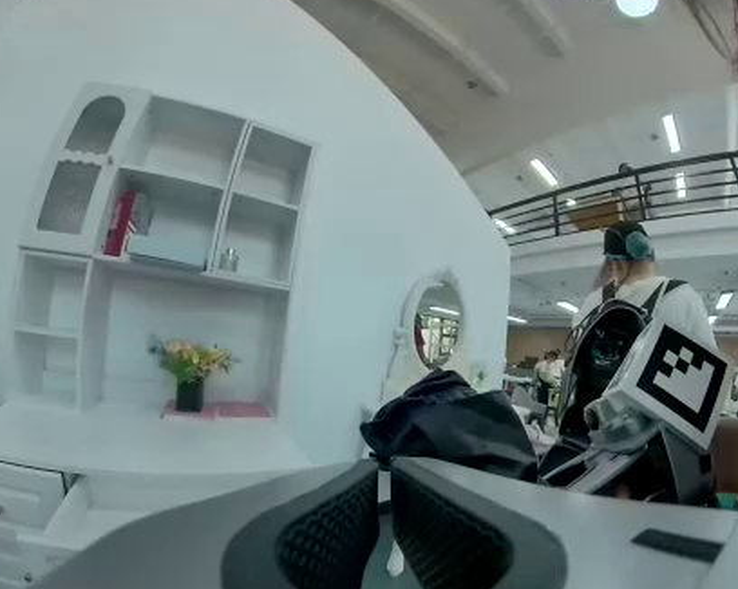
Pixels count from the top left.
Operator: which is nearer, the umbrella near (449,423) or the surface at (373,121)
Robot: umbrella near (449,423)
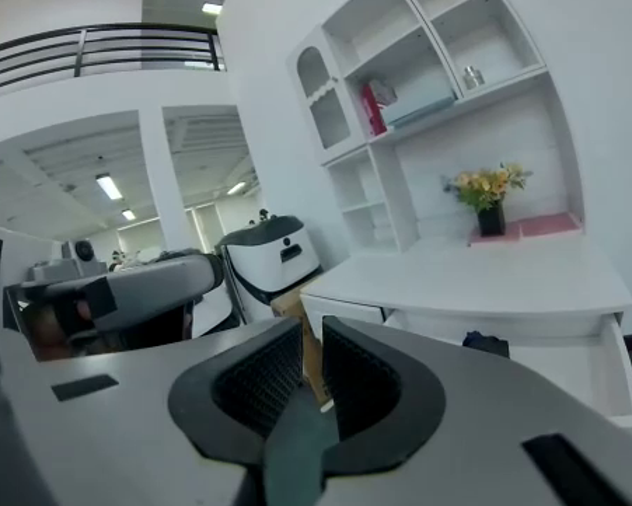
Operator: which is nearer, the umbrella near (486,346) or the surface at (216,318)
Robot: umbrella near (486,346)
